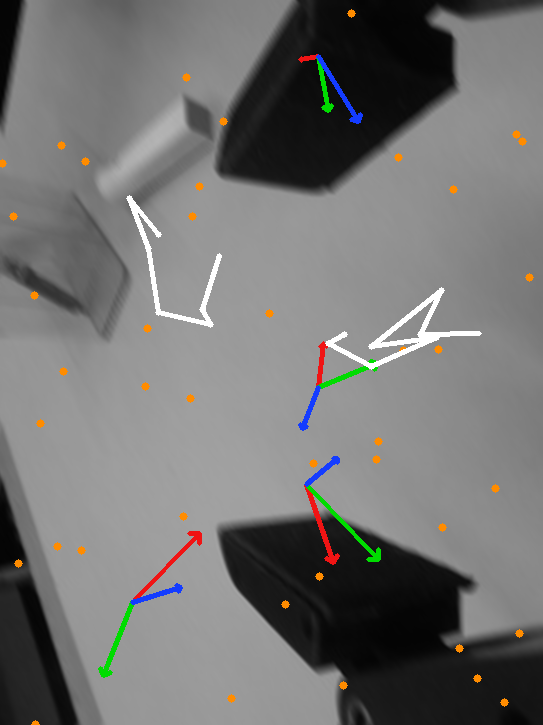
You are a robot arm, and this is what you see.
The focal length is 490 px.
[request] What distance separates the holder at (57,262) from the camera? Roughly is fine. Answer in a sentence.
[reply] The depth of the holder at (57,262) is 0.30 metres.
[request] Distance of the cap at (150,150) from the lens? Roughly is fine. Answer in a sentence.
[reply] In camera coordinates, the cap at (150,150) has a depth of 0.28 metres.
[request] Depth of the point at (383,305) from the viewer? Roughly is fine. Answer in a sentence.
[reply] Seen from the camera, the point at (383,305) lies at a depth of 0.20 metres.
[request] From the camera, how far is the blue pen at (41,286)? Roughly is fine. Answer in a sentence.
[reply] The camera sees the blue pen at (41,286) at a depth of 0.31 metres.
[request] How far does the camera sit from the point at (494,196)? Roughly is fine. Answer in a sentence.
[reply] The distance between the lens and the point at (494,196) is 0.17 metres.
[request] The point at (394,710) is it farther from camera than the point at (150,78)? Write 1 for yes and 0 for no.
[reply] 0
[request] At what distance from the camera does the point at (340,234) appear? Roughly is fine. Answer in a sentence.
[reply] The distance between the camera and the point at (340,234) comes out to 0.21 metres.
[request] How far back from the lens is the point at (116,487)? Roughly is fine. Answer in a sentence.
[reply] The point at (116,487) has a depth from the camera of 0.35 metres.
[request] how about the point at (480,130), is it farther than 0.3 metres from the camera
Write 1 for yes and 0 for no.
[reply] 0
